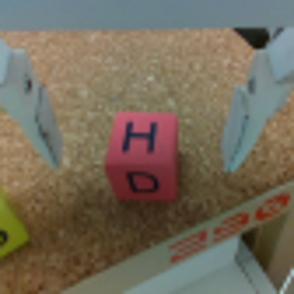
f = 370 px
Quick check: width of the pink block at pixel [141, 162]?
1.4 in.
